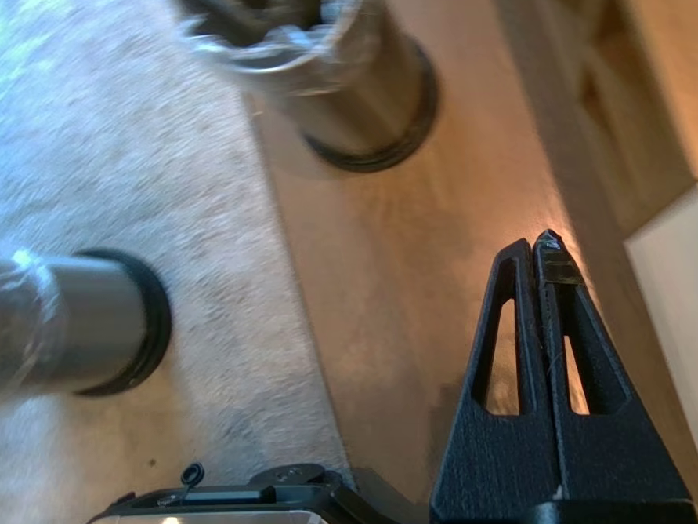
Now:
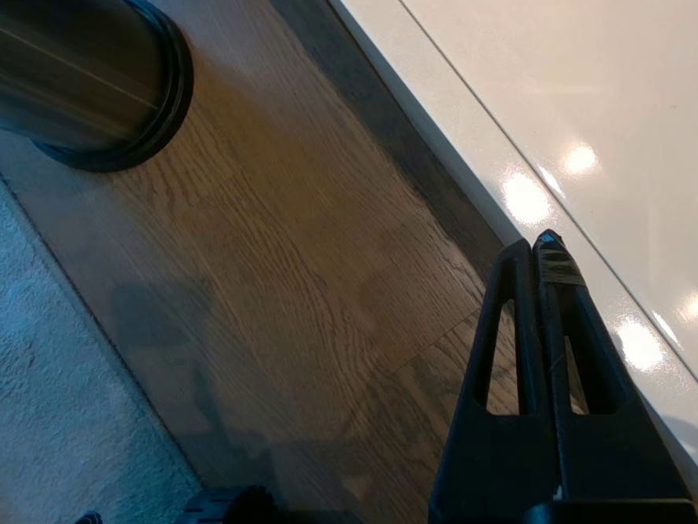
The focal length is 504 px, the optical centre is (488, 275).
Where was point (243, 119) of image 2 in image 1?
[467, 171]
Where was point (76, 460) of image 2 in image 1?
[251, 387]
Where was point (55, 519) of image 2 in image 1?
[222, 427]
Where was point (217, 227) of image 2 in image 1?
[420, 246]
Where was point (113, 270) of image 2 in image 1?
[326, 250]
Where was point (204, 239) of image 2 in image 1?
[406, 252]
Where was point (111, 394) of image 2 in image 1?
[295, 346]
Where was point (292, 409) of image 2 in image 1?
[433, 405]
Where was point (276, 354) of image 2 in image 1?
[434, 360]
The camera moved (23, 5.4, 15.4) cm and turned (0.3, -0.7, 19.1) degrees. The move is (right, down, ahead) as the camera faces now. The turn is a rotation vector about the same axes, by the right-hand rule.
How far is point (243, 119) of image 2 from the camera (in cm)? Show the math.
Same point in image 1: (467, 171)
Lens distortion: small
With the camera's turn undone = (467, 171) rotated by (-0.3, 0.7, -19.1) degrees = (441, 185)
Disparity in x = 441 - 243 = 198 px
Pixels from centre = 441 - 488 = -47 px
Depth = (focal length × move right - pixels from centre × move ahead) / disparity = (504 × 23 - (-47) × 15.4) / 198 = (11592 - (-723.8)) / 198 = 12315.8 / 198 = 62.2 cm
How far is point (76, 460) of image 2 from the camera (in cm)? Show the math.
Same point in image 1: (251, 387)
Lens distortion: small
With the camera's turn undone = (251, 387) rotated by (-0.3, 0.7, -19.1) degrees = (308, 459)
Disparity in x = 308 - 76 = 232 px
Pixels from centre = 308 - 488 = -180 px
Depth = (focal length × move right - pixels from centre × move ahead) / disparity = (504 × 23 - (-180) × 15.4) / 232 = (11592 - (-2772)) / 232 = 14364 / 232 = 61.9 cm
